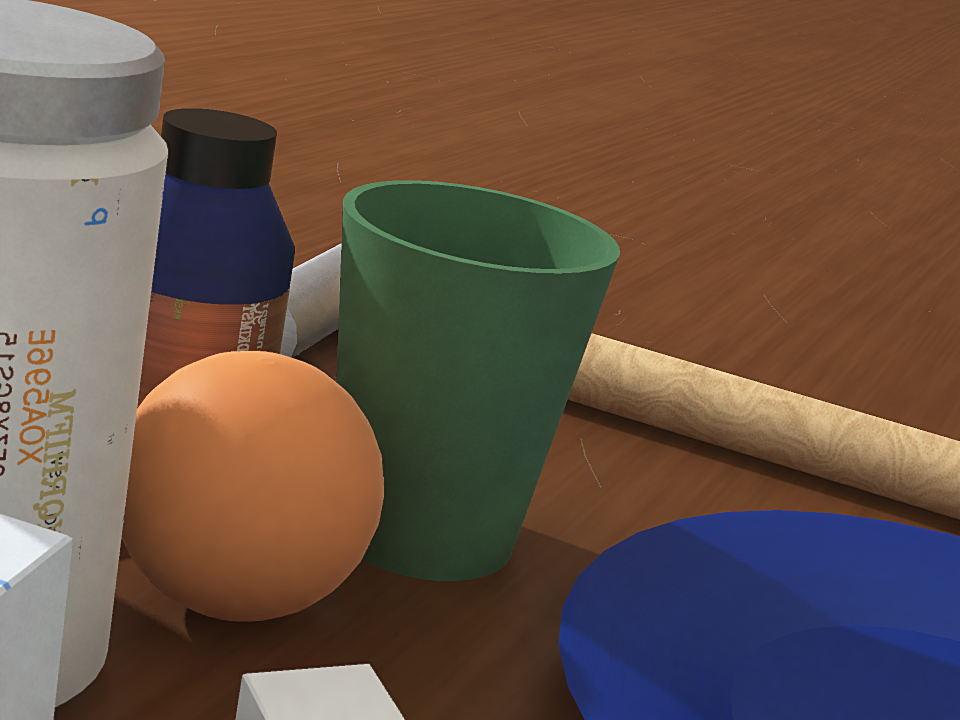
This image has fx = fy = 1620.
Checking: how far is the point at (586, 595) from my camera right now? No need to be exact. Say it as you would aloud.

sixteen inches

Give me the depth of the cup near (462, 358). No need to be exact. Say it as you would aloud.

sixteen inches

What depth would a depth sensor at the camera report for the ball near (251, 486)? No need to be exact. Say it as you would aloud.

fourteen inches

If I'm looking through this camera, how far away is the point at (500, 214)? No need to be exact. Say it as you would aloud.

eighteen inches

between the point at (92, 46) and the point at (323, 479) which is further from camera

the point at (323, 479)

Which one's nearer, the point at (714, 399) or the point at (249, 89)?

the point at (714, 399)

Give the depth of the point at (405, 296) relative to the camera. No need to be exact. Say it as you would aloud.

sixteen inches

